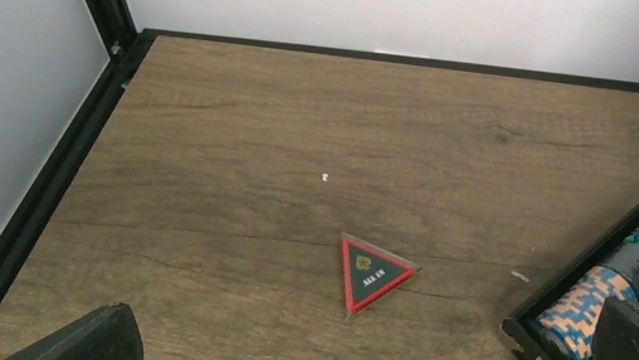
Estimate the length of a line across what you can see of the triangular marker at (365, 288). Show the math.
Real size ≈ 5.4 cm
Edges: (355, 313), (382, 249)
Size in the image = √((382 − 355)² + (313 − 249)²) = 69 px
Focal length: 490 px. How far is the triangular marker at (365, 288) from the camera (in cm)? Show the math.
Distance from the camera = focal length × real size ÷ size in the image = 490 × 5.4 ÷ 69 = 38.3 cm
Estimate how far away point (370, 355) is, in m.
0.35
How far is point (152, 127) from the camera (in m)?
0.47
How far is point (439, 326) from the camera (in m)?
0.36
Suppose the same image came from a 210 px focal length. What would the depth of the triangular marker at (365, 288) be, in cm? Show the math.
Distance from the camera = focal length × real size ÷ size in the image = 210 × 5.4 ÷ 69 = 16.4 cm
